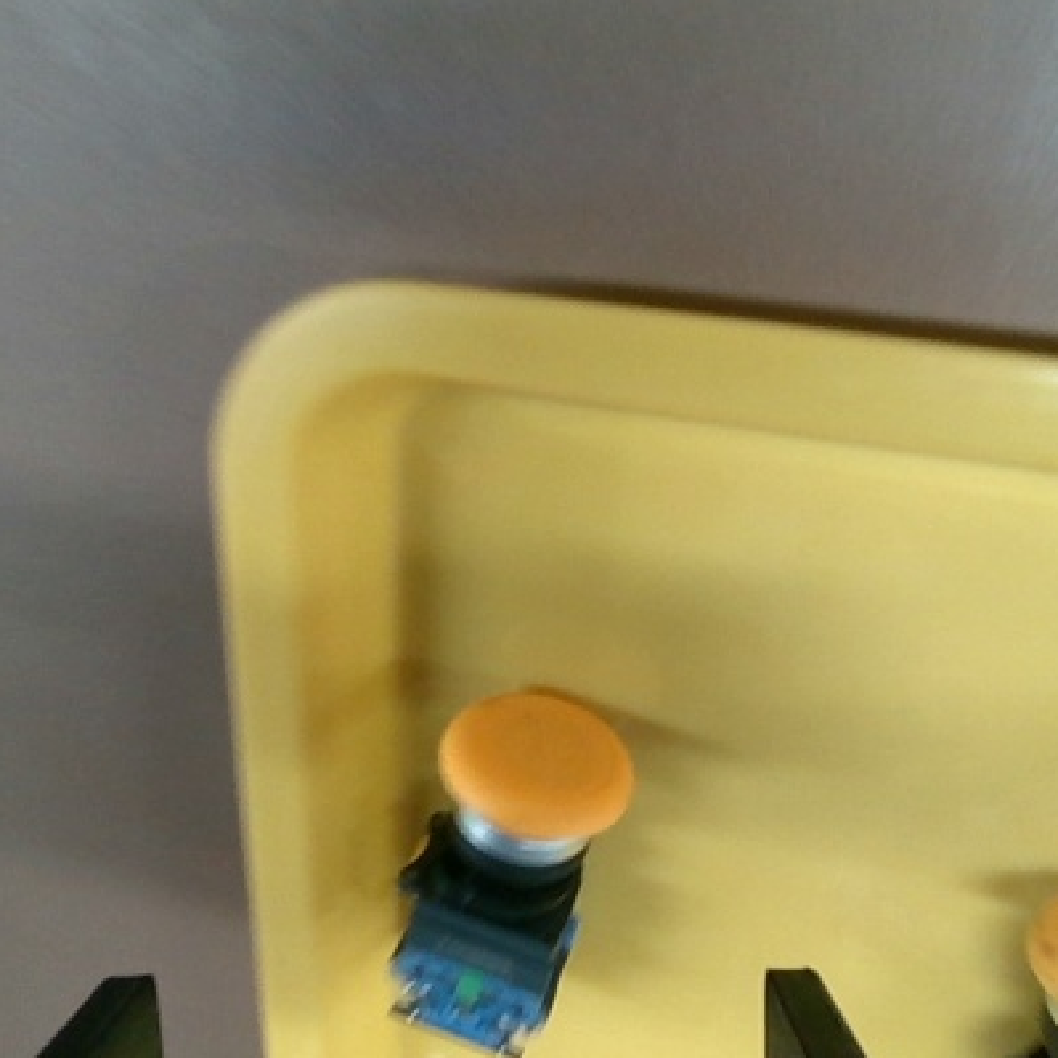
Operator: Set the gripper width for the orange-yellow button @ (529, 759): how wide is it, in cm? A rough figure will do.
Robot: 4
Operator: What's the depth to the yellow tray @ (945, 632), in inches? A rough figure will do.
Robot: 8
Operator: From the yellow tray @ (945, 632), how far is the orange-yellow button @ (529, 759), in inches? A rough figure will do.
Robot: 3
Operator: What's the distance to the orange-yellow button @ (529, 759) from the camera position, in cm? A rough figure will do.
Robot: 21
